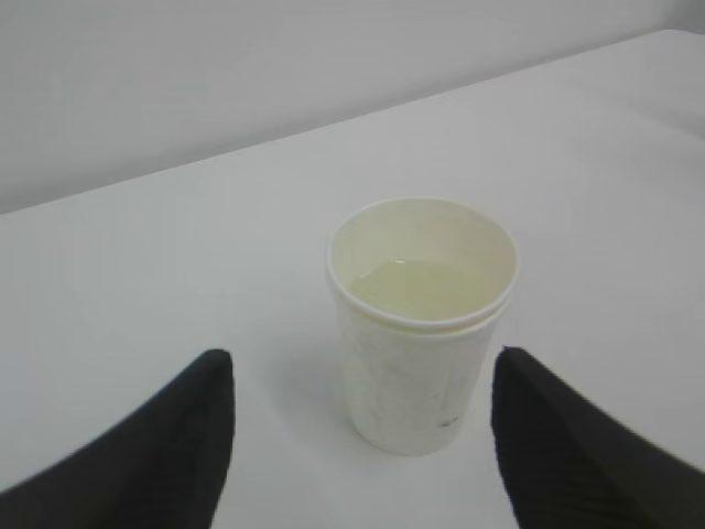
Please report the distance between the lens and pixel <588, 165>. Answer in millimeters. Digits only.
449
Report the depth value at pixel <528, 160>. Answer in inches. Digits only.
17.9
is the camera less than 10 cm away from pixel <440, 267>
No
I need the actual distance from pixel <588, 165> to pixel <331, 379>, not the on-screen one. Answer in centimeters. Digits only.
30.4
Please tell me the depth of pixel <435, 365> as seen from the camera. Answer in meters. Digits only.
0.187
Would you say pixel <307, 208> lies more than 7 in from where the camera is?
Yes
